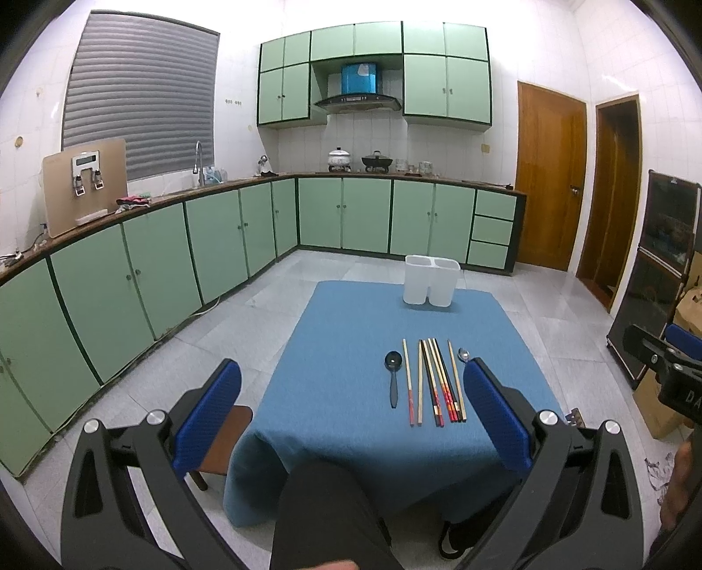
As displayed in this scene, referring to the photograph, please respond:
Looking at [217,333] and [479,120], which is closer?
[217,333]

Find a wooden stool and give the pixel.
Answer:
(228, 438)

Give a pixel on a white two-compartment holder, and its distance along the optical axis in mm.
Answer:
(431, 285), 724 mm

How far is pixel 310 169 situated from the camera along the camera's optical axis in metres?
2.907

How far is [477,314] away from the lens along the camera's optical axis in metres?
0.701

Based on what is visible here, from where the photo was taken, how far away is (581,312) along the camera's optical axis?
1.617 meters

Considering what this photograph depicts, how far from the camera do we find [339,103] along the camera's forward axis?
82.47 inches

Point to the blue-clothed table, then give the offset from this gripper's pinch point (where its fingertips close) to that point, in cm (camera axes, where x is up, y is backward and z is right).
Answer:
[342, 350], offset (-10.2, -43.7, -2.1)

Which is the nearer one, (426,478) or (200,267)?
(426,478)

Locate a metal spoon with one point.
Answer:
(463, 354)

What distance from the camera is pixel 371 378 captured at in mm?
495

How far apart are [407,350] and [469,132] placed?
2.621 meters

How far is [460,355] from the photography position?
1.780 ft

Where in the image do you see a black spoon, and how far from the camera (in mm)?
(392, 376), 494 mm

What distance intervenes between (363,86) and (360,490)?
2858mm

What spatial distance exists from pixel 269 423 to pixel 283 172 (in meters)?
3.167

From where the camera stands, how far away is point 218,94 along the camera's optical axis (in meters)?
1.751

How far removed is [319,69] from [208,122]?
4.211 feet

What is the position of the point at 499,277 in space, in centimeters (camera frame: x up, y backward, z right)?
(8.7, -219.9, 133.0)

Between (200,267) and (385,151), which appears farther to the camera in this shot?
(385,151)

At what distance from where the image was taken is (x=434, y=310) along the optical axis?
0.723 m

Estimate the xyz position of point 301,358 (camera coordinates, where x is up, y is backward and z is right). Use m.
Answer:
(-0.148, -0.545, -0.109)
